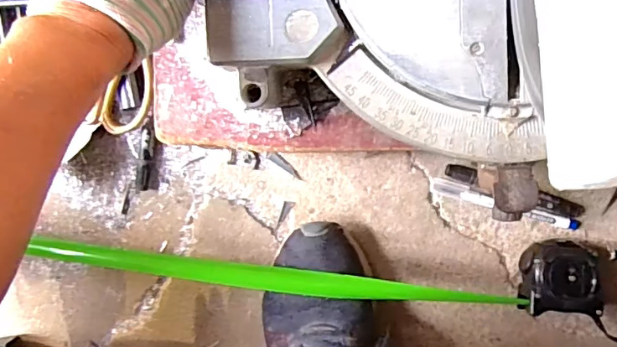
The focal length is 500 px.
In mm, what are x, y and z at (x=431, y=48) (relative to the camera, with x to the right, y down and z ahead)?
(95, -97, 377)

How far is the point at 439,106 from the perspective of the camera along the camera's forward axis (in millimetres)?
403

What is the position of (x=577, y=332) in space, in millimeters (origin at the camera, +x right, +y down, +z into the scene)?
(270, 157, 514)

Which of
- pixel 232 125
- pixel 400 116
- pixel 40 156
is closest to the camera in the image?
pixel 40 156

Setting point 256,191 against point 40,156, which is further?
point 256,191

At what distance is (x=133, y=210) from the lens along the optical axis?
545mm

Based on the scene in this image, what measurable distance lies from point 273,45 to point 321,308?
244 mm

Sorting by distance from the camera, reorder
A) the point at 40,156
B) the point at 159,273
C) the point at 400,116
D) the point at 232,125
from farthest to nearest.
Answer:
1. the point at 159,273
2. the point at 232,125
3. the point at 400,116
4. the point at 40,156

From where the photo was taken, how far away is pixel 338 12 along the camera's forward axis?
1.266ft

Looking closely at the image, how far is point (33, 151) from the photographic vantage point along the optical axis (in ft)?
0.919

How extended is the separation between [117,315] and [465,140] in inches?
16.22

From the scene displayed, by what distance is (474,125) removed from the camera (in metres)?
0.400

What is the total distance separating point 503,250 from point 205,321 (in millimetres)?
315

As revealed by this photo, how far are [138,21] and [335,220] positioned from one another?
0.273 m

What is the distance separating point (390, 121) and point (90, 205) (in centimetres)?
33.7

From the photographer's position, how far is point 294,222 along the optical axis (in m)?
0.524

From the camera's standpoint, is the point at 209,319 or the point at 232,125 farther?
the point at 209,319

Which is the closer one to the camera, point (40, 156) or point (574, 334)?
point (40, 156)

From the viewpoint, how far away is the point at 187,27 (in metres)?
0.475

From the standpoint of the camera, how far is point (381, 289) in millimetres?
523

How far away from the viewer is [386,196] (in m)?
0.508

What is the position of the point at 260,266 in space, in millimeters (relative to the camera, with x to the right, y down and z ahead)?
(-48, 92, 529)

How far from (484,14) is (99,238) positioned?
44.3cm
